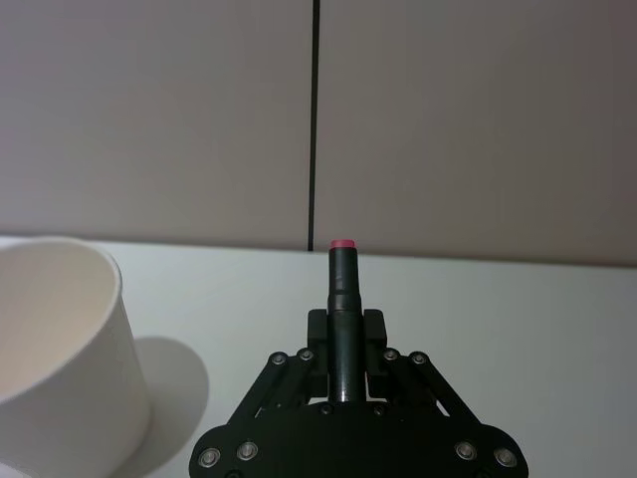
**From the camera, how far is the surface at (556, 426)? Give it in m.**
0.238 metres.

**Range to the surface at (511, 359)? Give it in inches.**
10.7 inches.

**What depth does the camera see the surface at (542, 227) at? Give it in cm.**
32.4 centimetres.

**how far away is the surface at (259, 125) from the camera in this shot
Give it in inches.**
10.8 inches.

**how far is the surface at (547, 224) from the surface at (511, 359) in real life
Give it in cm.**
12.2 centimetres.

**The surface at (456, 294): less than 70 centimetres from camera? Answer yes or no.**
Yes.

